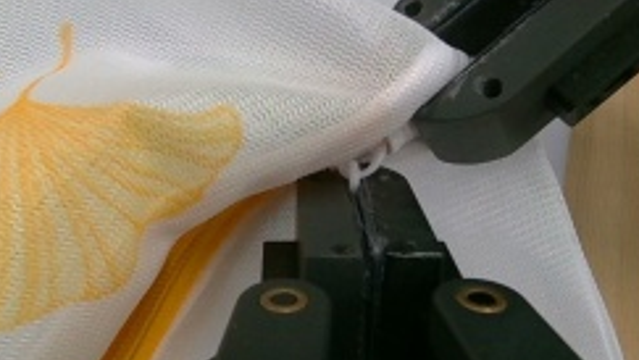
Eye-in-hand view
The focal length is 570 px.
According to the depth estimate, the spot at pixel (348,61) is 0.118 m from the camera.
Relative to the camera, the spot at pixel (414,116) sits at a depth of 0.128 m.
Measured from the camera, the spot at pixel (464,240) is 0.155 m away.
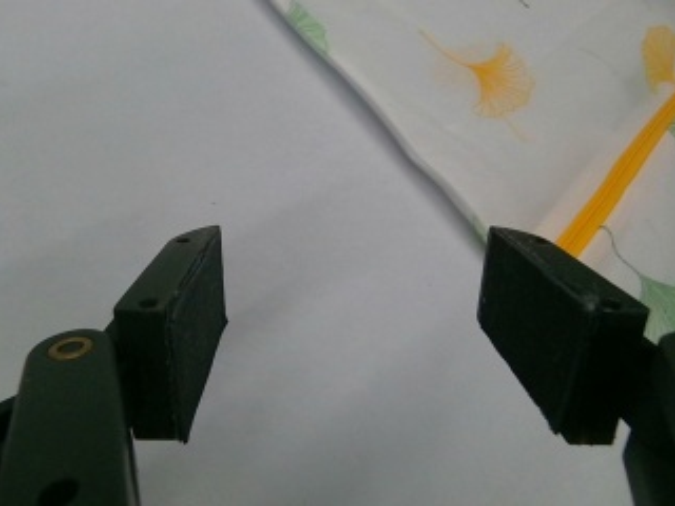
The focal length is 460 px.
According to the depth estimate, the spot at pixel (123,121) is 0.159 m from the camera.
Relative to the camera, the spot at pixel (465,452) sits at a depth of 0.159 m.
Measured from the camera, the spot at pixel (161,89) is 0.168 m away.
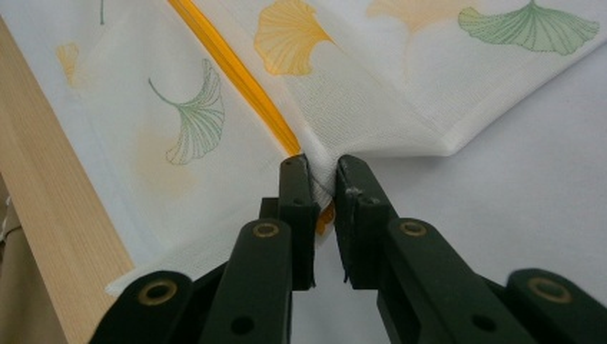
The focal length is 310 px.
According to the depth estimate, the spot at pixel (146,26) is 0.203 m from the camera.
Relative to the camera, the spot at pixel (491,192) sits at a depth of 0.130 m.
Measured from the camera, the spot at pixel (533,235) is 0.122 m away.
